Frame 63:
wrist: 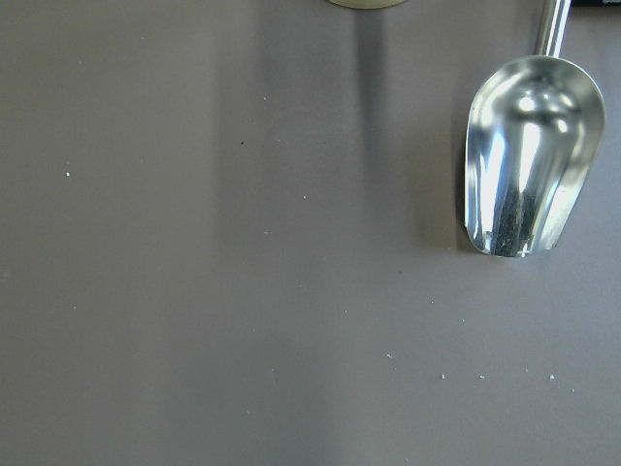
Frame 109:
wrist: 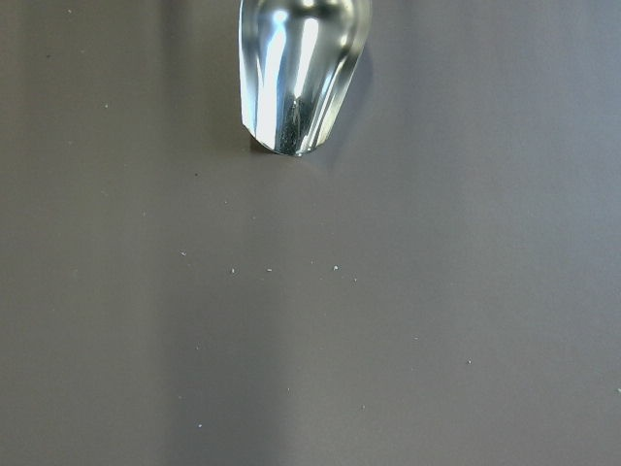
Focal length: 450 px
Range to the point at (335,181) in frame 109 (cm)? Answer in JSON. {"estimate_cm": 35.1}
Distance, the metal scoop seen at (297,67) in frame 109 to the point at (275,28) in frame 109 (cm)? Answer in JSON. {"estimate_cm": 3.4}
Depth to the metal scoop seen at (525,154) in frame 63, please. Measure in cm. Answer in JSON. {"estimate_cm": 33.7}
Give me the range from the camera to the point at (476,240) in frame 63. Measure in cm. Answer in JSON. {"estimate_cm": 33.5}
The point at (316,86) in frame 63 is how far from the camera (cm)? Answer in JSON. {"estimate_cm": 38.1}
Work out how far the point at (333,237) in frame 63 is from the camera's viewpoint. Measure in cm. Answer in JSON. {"estimate_cm": 35.8}
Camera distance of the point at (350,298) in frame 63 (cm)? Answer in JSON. {"estimate_cm": 35.0}
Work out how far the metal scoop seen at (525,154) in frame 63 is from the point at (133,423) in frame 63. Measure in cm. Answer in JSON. {"estimate_cm": 36.0}
